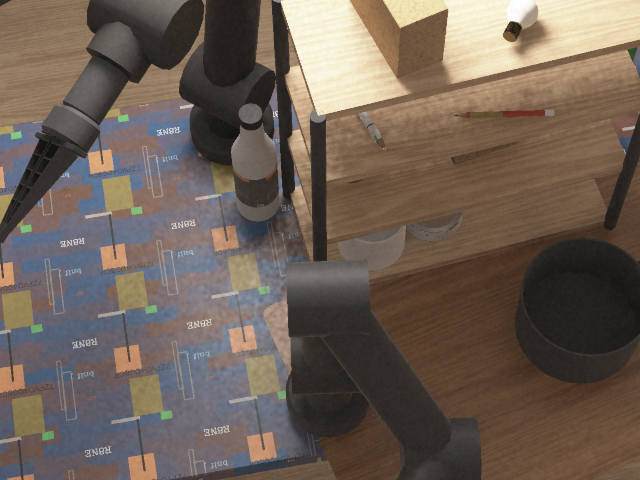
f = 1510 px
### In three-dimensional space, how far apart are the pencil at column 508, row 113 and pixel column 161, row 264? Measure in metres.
0.55

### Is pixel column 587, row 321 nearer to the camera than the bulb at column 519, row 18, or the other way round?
bulb at column 519, row 18

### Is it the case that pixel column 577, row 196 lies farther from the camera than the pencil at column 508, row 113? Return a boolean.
true

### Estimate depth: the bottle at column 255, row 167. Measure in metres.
1.98

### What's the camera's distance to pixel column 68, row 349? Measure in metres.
2.02

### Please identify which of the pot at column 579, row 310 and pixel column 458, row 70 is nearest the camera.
pixel column 458, row 70

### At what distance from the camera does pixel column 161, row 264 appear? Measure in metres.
2.08

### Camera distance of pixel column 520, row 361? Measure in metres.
2.01

